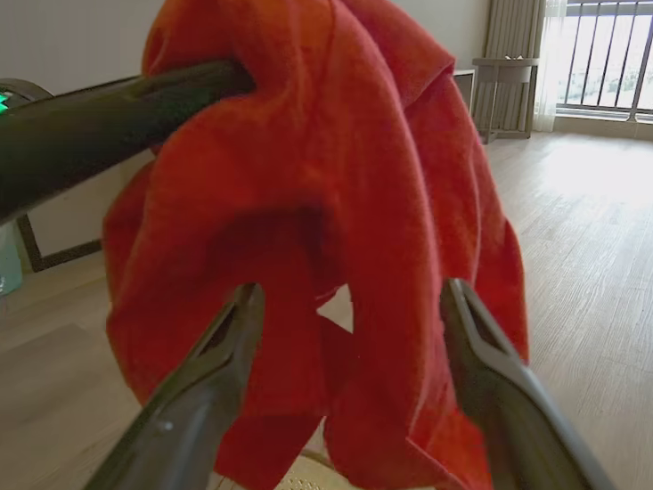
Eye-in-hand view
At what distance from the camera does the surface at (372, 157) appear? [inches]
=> 4.0 inches
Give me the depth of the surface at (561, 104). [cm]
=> 313.1 centimetres
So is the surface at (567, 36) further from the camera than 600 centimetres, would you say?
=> Nope
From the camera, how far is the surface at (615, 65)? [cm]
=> 286.2 centimetres
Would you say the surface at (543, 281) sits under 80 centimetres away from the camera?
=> Nope
